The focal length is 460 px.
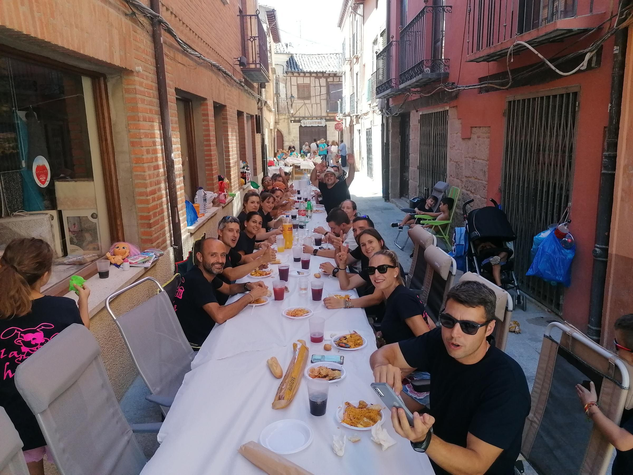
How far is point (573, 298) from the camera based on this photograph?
4.99 m

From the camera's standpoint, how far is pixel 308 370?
251 cm

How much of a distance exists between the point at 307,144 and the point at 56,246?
111 feet

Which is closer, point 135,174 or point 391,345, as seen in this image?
point 391,345

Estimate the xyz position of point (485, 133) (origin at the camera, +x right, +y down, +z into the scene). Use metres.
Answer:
(2.72, -1.67, 7.34)

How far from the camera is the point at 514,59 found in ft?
19.8

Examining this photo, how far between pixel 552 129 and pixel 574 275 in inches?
69.4

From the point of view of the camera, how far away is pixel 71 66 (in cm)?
395

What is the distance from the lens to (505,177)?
6707 millimetres

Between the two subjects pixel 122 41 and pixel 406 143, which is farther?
pixel 406 143

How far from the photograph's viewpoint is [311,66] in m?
39.4

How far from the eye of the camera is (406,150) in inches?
558

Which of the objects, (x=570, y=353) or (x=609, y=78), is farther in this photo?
(x=609, y=78)

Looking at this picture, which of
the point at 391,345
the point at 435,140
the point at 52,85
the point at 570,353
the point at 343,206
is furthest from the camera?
the point at 435,140

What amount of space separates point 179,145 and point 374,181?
14.9 meters

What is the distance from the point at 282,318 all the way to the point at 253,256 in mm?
1782

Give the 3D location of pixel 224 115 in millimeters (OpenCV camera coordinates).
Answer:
(-2064, -2746, 10242)

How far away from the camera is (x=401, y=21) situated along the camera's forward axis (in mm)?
12930

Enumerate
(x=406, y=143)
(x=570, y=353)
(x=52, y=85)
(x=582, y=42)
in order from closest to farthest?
(x=570, y=353) → (x=52, y=85) → (x=582, y=42) → (x=406, y=143)

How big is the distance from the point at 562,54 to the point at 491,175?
2.42 meters

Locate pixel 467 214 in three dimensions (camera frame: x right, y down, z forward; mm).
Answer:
(2187, -327, 6602)

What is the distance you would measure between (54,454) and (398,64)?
1267 centimetres

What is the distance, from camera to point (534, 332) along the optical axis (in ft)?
16.3
